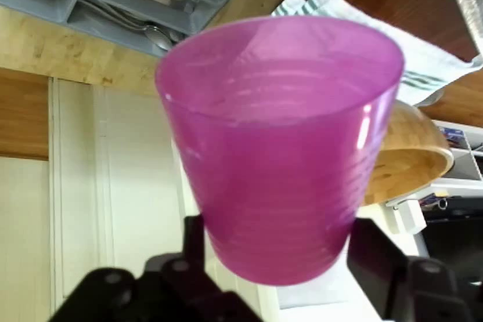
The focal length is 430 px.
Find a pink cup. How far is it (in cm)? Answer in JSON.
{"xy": [296, 159], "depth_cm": 11.2}
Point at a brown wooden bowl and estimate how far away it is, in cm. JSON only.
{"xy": [410, 138], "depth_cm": 53.0}
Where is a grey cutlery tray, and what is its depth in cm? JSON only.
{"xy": [59, 8], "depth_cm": 58.8}
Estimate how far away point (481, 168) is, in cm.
317.2
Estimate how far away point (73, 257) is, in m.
1.879
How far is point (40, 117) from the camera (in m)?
2.568
